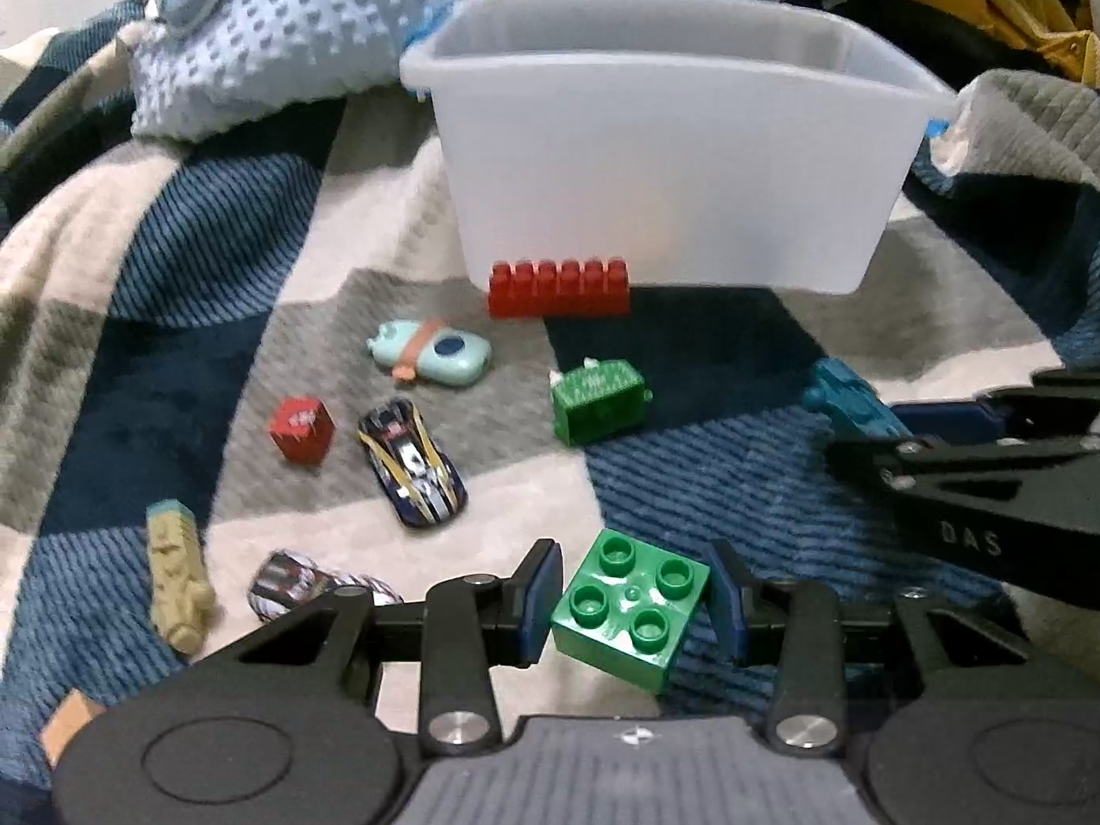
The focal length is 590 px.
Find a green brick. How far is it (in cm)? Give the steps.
Position in the image: (624, 613)
Endpoints: (570, 584), (684, 630)
Size in pixels = sqrt((684 - 570)^2 + (630 - 584)^2) = 123 px
True size ≈ 2.8 cm
Depth = focal length * true size / size in pixels = 590 * 2.8 / 123 = 13.4 cm
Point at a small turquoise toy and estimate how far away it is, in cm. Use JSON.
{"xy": [427, 349], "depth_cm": 26.6}
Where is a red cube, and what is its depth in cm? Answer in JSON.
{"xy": [300, 427], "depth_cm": 22.0}
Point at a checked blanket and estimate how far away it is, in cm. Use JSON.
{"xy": [177, 288], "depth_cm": 28.2}
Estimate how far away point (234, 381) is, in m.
0.259
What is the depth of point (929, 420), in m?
0.201
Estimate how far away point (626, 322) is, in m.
0.301
